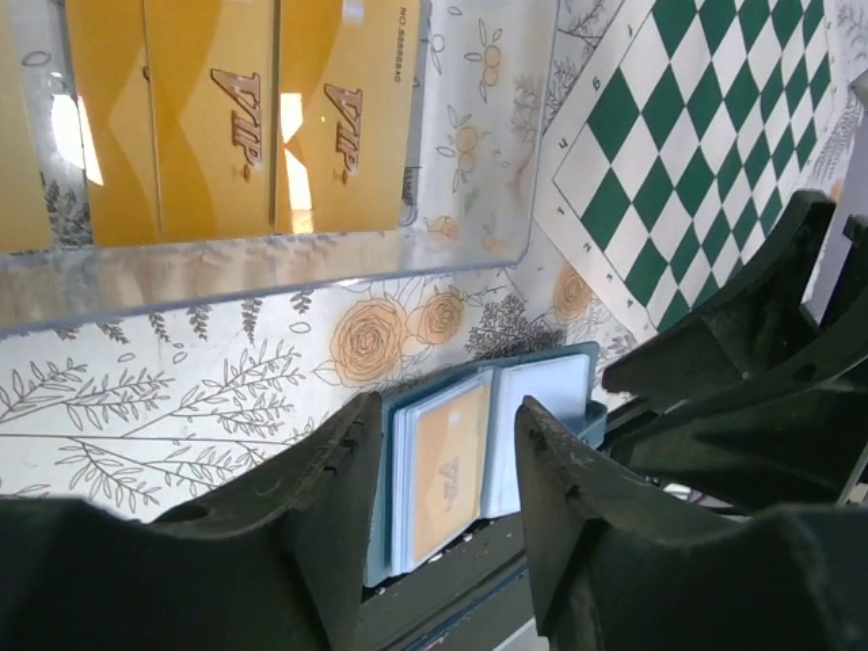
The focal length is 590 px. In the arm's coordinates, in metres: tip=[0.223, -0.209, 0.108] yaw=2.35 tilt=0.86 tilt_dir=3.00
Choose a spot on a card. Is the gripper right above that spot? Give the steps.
Card: at (128, 223)
Spot straight below the gripper: (264, 305)
Error right in the picture ≈ -0.041 m
Error up in the picture ≈ 0.038 m
Picture right, in the arm's axes = (cos(yaw), sin(yaw)) = (cos(2.35), sin(2.35)) = (-0.703, 0.711)
Picture up, in the arm's axes = (-sin(yaw), cos(yaw)) = (-0.711, -0.703)
Move = error right × picture right + error up × picture up = -0.041 × (-0.703, 0.711) + 0.038 × (-0.711, -0.703) = (0.002, -0.056) m
Target = tip + move = (0.223, -0.209) + (0.002, -0.056) = (0.225, -0.265) m
Length of the move = √(0.002² + (-0.056)²) = 0.056 m
Lined up (within 0.02 m)? 0.056 ≥ 0.02, so no
